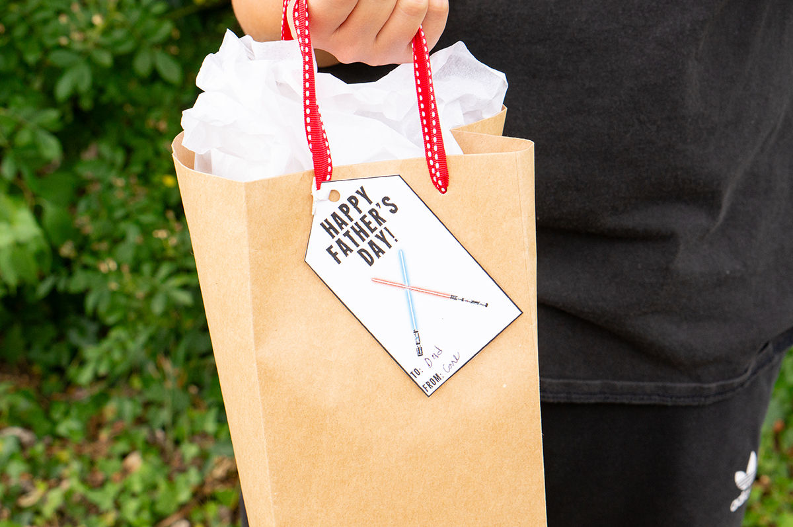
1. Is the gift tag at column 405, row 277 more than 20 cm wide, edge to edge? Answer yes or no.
No.
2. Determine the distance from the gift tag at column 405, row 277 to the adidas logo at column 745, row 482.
Approx. 39.8 cm.
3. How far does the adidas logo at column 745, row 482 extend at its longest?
Approx. 5.2 cm.
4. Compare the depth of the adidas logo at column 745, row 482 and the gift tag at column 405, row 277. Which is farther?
The adidas logo.
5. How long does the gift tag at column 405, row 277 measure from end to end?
Approx. 12.7 cm.
